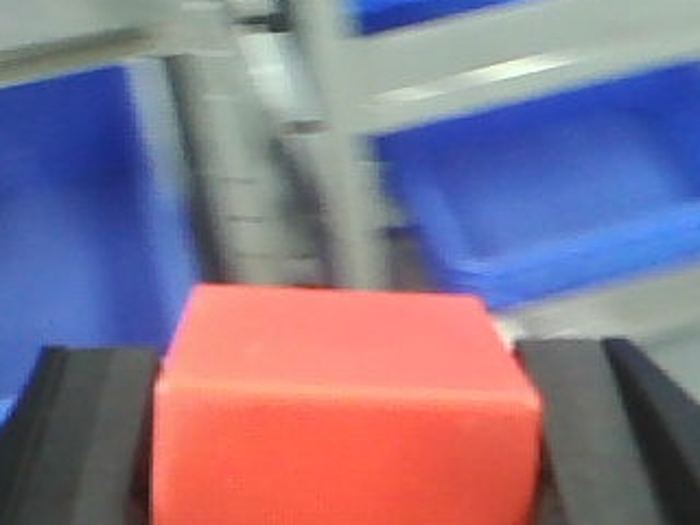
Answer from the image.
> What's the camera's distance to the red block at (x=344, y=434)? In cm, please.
Roughly 10.6 cm.
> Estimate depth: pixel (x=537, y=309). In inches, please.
Roughly 50.8 in.
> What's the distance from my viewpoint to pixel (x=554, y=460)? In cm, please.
Roughly 10.9 cm.
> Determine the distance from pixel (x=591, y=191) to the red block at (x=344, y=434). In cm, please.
Roughly 130.1 cm.
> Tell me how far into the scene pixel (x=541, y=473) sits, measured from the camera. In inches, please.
Roughly 4.3 in.
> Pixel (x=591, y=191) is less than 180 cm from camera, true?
Yes.
